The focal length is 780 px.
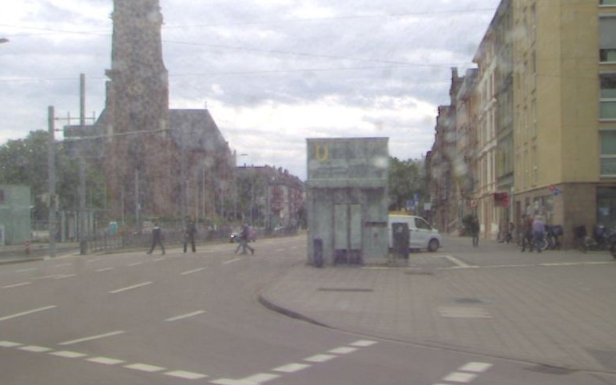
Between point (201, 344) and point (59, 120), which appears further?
point (59, 120)

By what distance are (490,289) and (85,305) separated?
30.2 ft

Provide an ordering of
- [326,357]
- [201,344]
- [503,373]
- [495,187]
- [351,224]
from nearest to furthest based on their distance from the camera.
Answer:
[503,373] < [326,357] < [201,344] < [351,224] < [495,187]

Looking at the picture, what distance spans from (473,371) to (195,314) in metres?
6.37

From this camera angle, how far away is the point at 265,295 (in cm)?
1643

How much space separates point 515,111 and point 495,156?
12.2m

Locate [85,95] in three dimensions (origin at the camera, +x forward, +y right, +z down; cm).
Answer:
(4147, -1160, -486)

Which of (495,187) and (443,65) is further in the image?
(495,187)

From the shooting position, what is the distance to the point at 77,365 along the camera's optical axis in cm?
871

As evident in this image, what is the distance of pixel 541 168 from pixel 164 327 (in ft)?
118

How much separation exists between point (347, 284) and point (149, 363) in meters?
10.7

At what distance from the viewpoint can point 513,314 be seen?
13.7m

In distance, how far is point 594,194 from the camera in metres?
38.7

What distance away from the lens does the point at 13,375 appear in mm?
8093

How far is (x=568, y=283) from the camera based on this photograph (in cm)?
1889

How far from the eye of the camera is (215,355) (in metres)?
9.50

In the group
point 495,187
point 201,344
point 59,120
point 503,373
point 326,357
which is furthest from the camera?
point 495,187

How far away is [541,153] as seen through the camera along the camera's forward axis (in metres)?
44.4

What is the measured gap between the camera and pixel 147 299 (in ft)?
53.7

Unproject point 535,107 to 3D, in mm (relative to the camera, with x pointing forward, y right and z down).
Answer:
(47291, 13728, -4896)

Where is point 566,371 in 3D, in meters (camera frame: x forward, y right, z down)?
(8.90, 2.97, 1.99)

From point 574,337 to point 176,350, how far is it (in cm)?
557
